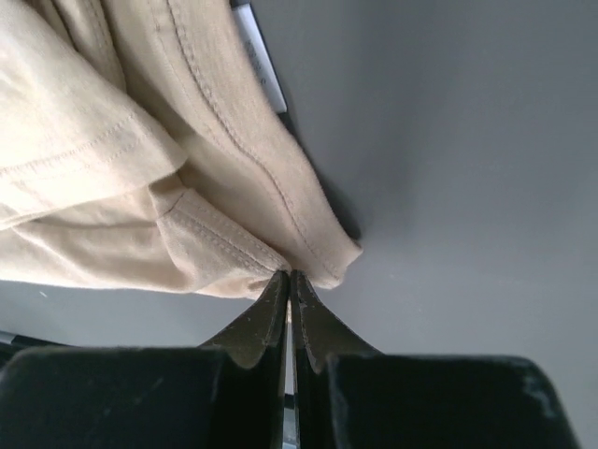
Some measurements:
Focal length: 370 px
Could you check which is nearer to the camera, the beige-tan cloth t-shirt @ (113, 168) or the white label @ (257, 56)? The white label
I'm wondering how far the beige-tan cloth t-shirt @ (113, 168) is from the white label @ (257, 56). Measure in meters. About 0.067 m
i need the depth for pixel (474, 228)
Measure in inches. About 5.1 in
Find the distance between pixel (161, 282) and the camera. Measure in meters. About 0.177 m
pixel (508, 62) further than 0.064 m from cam Yes
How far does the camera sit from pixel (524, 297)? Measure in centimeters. About 15.0 cm
